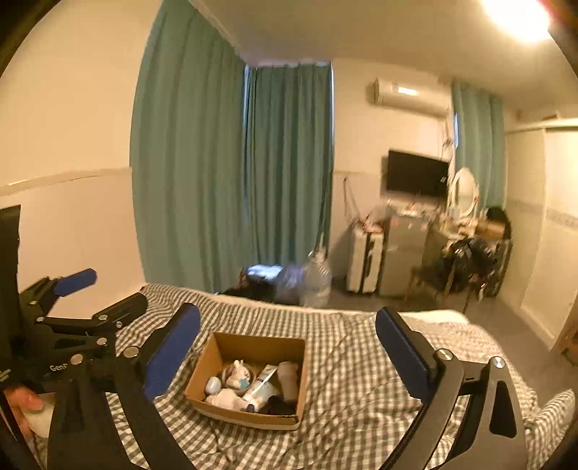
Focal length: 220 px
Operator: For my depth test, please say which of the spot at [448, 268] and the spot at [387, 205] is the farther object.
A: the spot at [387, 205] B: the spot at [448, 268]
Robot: A
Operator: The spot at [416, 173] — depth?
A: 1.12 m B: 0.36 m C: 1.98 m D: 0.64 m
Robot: C
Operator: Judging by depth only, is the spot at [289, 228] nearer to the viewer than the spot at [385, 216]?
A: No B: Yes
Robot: A
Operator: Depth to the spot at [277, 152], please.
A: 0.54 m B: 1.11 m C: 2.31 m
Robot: C
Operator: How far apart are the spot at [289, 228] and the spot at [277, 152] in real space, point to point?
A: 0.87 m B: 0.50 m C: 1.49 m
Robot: A
